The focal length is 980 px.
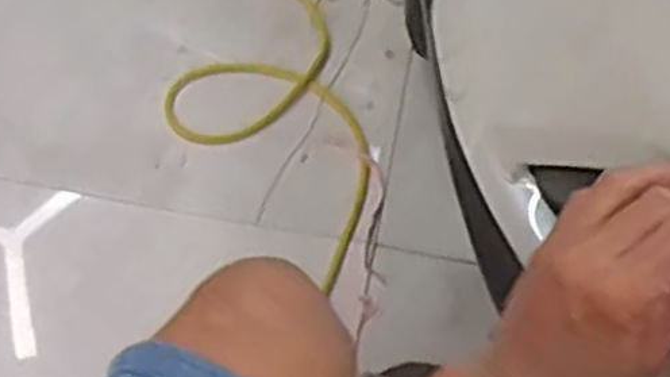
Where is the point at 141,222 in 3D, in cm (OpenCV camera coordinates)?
(-22.4, 3.9, 111.2)

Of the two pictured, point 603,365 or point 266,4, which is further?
point 266,4

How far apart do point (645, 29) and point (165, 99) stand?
28.92 inches

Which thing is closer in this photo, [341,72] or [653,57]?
[653,57]

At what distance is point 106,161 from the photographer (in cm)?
114.5

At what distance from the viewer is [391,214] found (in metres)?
1.137

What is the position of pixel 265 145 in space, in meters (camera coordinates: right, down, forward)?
(-0.085, -0.052, 1.182)

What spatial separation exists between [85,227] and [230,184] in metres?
0.175

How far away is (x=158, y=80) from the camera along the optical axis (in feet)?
4.034

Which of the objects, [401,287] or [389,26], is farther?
[389,26]

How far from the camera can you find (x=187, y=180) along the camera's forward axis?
1137mm

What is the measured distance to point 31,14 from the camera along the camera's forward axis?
1.313 meters

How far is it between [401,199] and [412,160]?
0.056 metres

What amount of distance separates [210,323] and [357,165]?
0.720 m

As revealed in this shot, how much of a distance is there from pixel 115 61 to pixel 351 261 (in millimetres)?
430

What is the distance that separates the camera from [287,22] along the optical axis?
1285 millimetres

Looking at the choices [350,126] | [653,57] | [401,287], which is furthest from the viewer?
[350,126]

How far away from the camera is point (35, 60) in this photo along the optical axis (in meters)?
1.256

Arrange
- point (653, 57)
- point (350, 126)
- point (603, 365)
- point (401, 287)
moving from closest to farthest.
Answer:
point (603, 365) → point (653, 57) → point (401, 287) → point (350, 126)

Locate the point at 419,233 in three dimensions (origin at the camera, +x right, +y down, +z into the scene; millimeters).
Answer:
(96, 52, 1135)

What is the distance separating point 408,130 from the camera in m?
1.202

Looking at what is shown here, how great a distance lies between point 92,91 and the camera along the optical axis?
1218 mm

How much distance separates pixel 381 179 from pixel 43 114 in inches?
16.69
